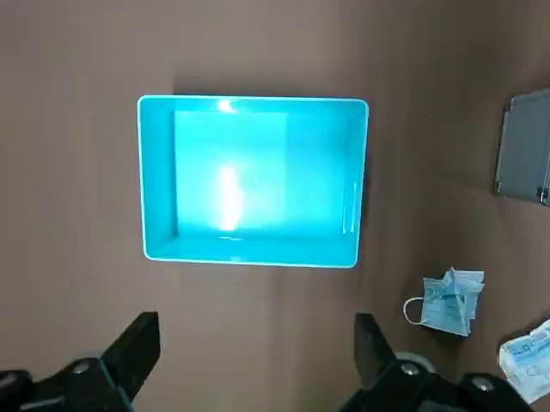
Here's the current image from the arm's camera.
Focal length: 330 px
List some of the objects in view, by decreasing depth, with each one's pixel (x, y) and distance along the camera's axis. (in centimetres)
- blue face mask: [449, 305]; 58.7 cm
- blue plastic bin: [251, 180]; 57.5 cm
- gray plastic box: [522, 166]; 48.4 cm

